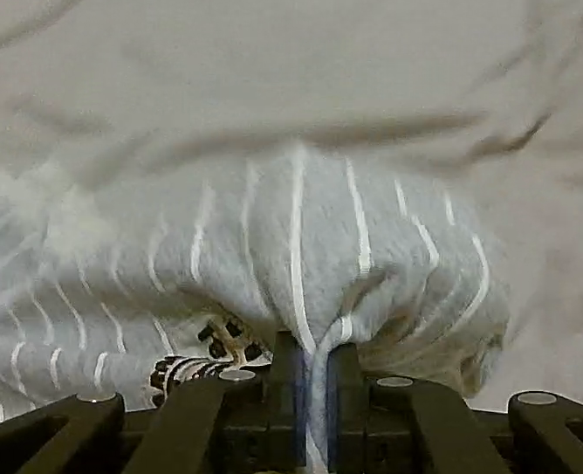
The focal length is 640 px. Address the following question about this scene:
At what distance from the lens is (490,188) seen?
0.319 m

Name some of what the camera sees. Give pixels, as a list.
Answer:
- grey striped shirt (118,301)

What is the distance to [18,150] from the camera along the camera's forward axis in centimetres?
32.7

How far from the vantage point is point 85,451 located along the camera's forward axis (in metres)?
0.077

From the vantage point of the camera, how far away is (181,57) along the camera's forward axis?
360 mm

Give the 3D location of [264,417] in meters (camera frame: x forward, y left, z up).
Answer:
(0.097, 0.004, -0.028)

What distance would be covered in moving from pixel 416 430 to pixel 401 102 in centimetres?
28.0

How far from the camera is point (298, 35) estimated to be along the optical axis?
36.7 cm

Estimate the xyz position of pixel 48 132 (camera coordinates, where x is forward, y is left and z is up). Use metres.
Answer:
(0.334, 0.133, 0.056)

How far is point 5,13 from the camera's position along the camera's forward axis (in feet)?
1.245

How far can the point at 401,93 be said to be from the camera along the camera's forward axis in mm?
347

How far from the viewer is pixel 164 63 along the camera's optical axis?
35.8 cm

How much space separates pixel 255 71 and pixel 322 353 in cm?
26.2
